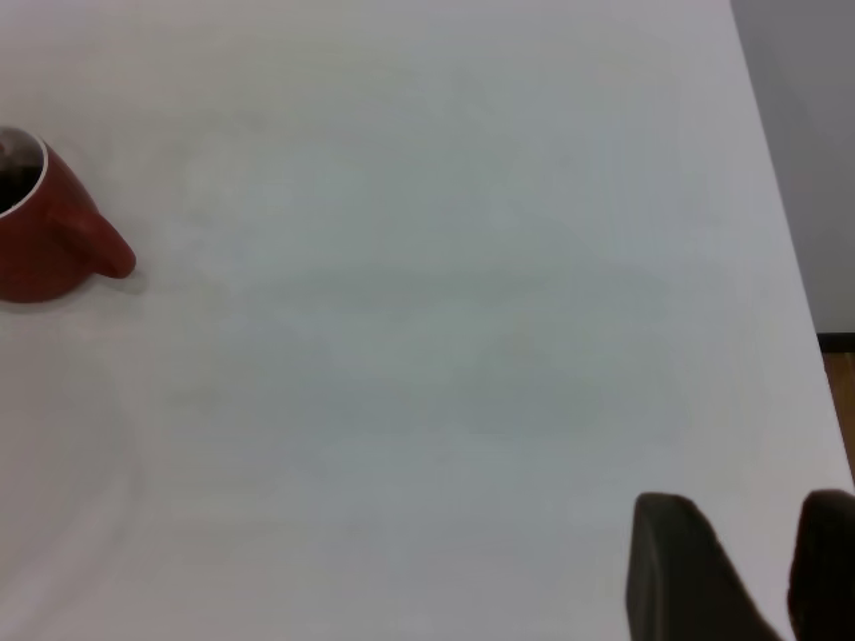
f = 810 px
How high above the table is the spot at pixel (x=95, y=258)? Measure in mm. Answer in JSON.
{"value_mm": 37}

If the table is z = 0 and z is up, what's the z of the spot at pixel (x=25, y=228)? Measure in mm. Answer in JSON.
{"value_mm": 93}

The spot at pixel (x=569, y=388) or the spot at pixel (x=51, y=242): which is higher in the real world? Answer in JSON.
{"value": "spot at pixel (x=51, y=242)"}

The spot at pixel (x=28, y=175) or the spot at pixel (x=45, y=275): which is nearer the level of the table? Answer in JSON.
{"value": "spot at pixel (x=45, y=275)"}

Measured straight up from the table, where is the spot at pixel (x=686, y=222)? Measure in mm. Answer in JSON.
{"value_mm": 0}

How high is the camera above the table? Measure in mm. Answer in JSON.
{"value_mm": 471}

